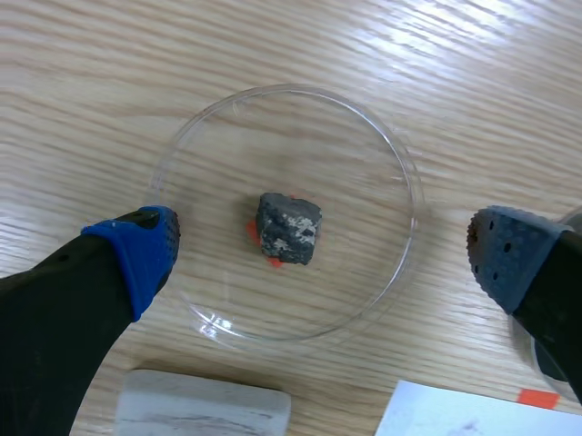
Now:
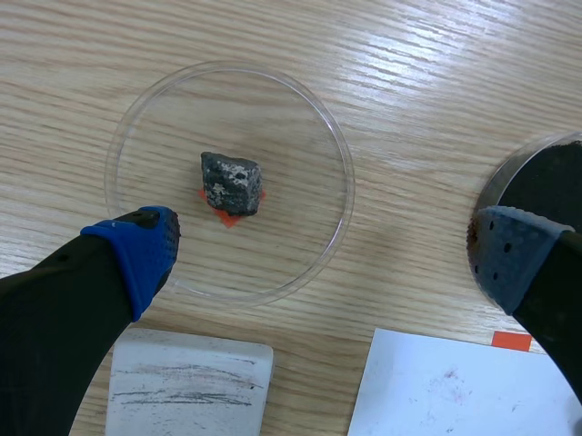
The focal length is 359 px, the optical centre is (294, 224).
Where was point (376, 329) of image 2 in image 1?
[400, 380]
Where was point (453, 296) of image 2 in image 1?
[484, 352]
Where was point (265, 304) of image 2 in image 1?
[285, 351]
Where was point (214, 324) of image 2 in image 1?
[228, 368]
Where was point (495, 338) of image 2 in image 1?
[521, 395]
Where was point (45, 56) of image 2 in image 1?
[47, 61]
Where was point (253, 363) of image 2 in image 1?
[269, 417]
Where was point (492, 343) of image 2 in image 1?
[517, 400]
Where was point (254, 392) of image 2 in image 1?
out of view
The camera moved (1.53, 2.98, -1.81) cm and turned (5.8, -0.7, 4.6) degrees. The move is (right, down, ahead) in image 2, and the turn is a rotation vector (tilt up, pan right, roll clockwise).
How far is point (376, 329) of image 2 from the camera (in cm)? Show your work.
In image 1: (400, 380)
Lens distortion: small
With the camera's turn undone = (400, 380) rotated by (-5.8, 0.7, -4.6) degrees = (425, 416)
Parallax in y = 416 - 329 = 87 px
Pixels from centre = 416 - 224 = 192 px
Depth = (focal length * move down - pixels from centre * move ahead) / parallax = (359 * 2.98 - 192 * (-1.81)) / 87 = (1069.82 - (-347.52)) / 87 = 1417.34 / 87 = 16.3 cm
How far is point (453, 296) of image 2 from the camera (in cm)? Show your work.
In image 1: (484, 352)
Lens distortion: small
With the camera's turn undone = (484, 352) rotated by (-5.8, 0.7, -4.6) degrees = (509, 379)
Parallax in y = 379 - 296 = 83 px
Pixels from centre = 379 - 224 = 155 px
Depth = (focal length * move down - pixels from centre * move ahead) / parallax = (359 * 2.98 - 155 * (-1.81)) / 83 = (1069.82 - (-280.55)) / 83 = 1350.37 / 83 = 16.3 cm
